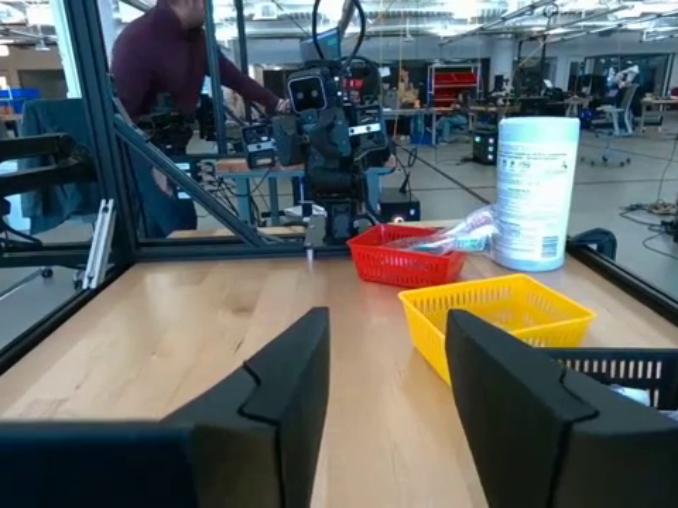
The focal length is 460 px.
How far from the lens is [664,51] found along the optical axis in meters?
4.488

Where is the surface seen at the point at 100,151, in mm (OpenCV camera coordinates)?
(-365, -157, 707)

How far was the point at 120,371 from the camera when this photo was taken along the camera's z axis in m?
0.456

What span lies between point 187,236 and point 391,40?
4134mm

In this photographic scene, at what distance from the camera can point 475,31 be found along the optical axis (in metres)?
4.386

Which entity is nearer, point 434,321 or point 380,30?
point 434,321

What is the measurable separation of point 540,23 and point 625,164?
1.895 metres

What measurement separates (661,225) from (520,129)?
3701mm

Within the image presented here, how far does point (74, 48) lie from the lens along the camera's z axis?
2.136 ft

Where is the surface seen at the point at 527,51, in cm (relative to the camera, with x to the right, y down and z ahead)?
(187.7, -201.3, 447.5)

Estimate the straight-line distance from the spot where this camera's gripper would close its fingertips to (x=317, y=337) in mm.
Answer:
28

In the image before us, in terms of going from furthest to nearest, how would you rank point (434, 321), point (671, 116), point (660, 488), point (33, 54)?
point (671, 116)
point (33, 54)
point (434, 321)
point (660, 488)

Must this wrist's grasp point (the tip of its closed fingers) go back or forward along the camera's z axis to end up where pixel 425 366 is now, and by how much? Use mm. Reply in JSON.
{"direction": "forward", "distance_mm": 336}

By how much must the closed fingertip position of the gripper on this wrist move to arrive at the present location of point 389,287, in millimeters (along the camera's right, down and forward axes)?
(57, 28, 525)

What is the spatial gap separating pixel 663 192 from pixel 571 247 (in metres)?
4.333

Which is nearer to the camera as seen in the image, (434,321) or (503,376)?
(503,376)

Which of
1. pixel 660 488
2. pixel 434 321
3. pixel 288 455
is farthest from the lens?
pixel 434 321

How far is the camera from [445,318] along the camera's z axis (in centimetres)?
47.9

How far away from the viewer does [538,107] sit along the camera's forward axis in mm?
4511

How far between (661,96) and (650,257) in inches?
100.40

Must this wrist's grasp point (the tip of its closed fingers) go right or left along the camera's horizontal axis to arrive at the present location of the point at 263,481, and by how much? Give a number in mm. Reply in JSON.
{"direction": "left", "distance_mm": 22}

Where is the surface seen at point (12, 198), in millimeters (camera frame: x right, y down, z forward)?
(-554, -94, 782)

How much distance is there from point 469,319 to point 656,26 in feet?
19.066

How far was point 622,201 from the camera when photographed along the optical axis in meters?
4.063

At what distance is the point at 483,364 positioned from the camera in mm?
83

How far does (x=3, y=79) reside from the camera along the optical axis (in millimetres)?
4120

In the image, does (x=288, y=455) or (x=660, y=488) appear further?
(x=288, y=455)
